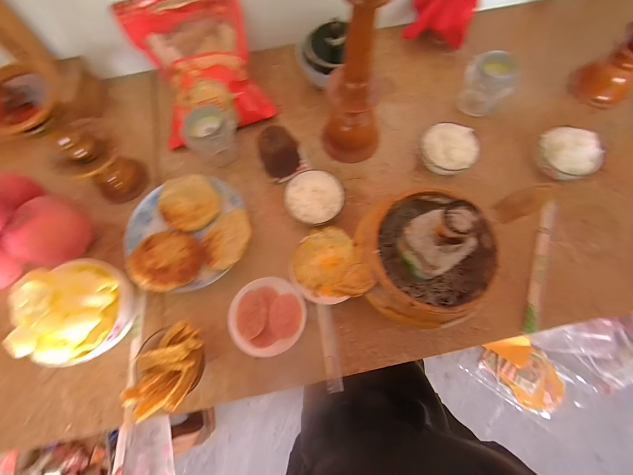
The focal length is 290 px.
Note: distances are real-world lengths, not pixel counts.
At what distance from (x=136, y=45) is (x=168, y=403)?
1.756ft

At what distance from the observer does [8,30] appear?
1.392 ft

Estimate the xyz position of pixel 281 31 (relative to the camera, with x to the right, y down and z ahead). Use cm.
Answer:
(-6.3, -37.6, 52.9)

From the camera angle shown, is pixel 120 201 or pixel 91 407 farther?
pixel 120 201

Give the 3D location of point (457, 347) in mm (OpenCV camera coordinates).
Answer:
(190, 148, 386)

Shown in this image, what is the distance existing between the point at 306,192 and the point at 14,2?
496mm

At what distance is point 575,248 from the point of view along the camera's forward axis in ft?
1.366

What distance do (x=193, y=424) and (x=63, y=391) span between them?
30.79 inches

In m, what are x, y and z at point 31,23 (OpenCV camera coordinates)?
(-0.429, -0.322, 0.441)

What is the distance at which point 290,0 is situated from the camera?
508 millimetres

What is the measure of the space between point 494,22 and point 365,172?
52.9 centimetres

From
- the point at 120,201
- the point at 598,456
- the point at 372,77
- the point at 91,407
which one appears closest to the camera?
the point at 91,407

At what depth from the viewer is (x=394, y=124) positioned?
0.497 metres

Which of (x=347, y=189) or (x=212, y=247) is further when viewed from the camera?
(x=347, y=189)

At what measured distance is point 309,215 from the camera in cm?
41.1

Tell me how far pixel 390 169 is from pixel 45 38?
0.583 meters

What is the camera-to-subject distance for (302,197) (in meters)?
0.411

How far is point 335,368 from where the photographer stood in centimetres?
38.2

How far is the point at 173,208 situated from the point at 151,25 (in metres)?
0.299

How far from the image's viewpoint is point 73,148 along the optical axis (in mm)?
382

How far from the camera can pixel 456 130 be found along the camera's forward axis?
43.3 cm

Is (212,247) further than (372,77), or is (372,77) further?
(372,77)

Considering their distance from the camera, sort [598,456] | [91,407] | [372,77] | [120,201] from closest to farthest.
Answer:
[91,407] → [120,201] → [372,77] → [598,456]
